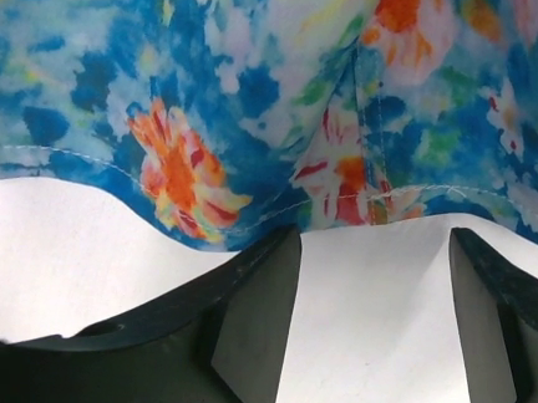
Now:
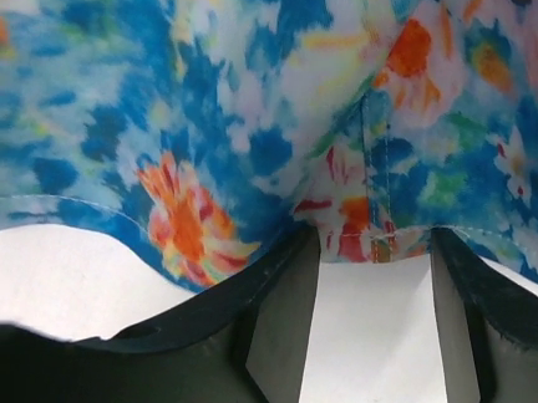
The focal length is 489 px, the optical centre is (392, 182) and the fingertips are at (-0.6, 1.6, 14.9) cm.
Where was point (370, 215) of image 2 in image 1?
[366, 175]
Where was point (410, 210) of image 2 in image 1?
[405, 169]
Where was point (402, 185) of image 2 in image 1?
[397, 144]
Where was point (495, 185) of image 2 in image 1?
[488, 141]
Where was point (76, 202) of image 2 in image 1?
[67, 154]
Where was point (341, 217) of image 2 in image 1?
[337, 178]
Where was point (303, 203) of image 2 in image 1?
[301, 170]
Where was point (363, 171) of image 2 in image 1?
[357, 130]
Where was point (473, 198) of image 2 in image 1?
[468, 156]
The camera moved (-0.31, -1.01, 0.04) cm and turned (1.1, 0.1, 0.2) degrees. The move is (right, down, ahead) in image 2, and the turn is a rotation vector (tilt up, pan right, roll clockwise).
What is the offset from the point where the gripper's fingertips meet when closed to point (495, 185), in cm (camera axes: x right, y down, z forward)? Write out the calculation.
Same point in image 1: (488, 141)
Lens distortion: small
With the camera's turn undone = (488, 141) rotated by (-1.1, -0.1, -0.2) degrees = (487, 150)
Shift in y = 150 - 185 = -35 px
Pixels from centre = 150 - 182 = -32 px
Depth = (focal length * move down - pixels from centre * move ahead) / shift = (489 * (-1.01) - (-32) * 0.04) / (-35) = (-493.89 - (-1.28)) / (-35) = -492.61 / (-35) = 14.1 cm
Right of the camera = (x - centre x) * depth / focal length = (495 - 392) * 14.1 / 489 = 3.0 cm
Down from the camera = (y - centre y) * depth / focal length = (185 - 182) * 14.1 / 489 = 0.1 cm
Offset = (right, down, depth) - fingertips = (3.0, 0.1, 14.1) - (-0.6, 1.6, 14.9) = (3.6, -1.5, -0.8) cm
Between the fingers? maybe
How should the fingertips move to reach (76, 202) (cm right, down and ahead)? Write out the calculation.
Same point in image 1: (67, 154)
Lens distortion: small
With the camera's turn undone = (67, 154) rotated by (-1.1, -0.1, -0.2) degrees = (66, 165)
Shift in y = 165 - 202 = -37 px
Pixels from centre = 165 - 182 = -17 px
Depth = (focal length * move down - pixels from centre * move ahead) / shift = (489 * (-1.01) - (-17) * 0.04) / (-37) = (-493.89 - (-0.68)) / (-37) = -493.21 / (-37) = 13.3 cm
Right of the camera = (x - centre x) * depth / focal length = (76 - 392) * 13.3 / 489 = -8.6 cm
Down from the camera = (y - centre y) * depth / focal length = (202 - 182) * 13.3 / 489 = 0.5 cm
Offset = (right, down, depth) - fingertips = (-8.6, 0.5, 13.3) - (-0.6, 1.6, 14.9) = (-8.0, -1.1, -1.6) cm
Between the fingers? no
